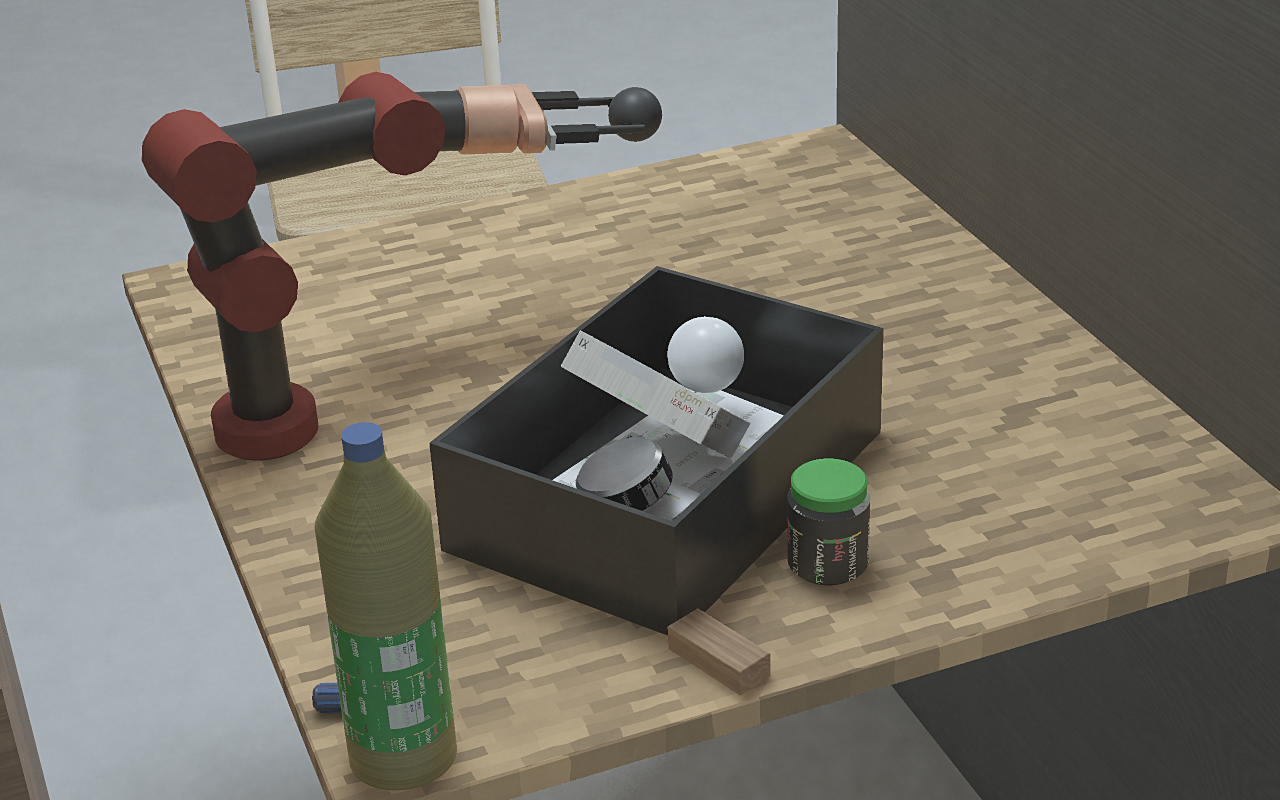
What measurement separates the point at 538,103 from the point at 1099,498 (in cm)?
70.6

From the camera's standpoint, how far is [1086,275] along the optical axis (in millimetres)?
2198

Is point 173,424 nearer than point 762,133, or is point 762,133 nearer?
point 173,424

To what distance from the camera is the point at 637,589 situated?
5.912 ft

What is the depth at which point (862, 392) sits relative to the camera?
2004 mm

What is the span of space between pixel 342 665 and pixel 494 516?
293 mm

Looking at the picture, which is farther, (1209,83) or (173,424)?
(173,424)

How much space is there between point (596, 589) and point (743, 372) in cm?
38.0

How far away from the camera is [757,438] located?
1993mm

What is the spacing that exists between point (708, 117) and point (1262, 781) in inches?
109.23

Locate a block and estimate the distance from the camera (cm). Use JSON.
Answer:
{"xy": [719, 651], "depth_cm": 174.7}

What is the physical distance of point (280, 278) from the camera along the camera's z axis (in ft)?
6.516

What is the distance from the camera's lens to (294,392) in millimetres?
2109

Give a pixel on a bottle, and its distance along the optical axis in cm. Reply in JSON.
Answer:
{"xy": [385, 619], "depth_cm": 156.4}

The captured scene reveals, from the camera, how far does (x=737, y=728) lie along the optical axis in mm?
1740

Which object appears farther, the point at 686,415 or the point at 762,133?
the point at 762,133

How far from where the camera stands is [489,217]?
250.2 centimetres

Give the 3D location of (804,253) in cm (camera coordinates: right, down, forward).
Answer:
(19.0, -16.9, 239.4)

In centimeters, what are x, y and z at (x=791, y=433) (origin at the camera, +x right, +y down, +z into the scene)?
(13.8, 3.0, 188.9)
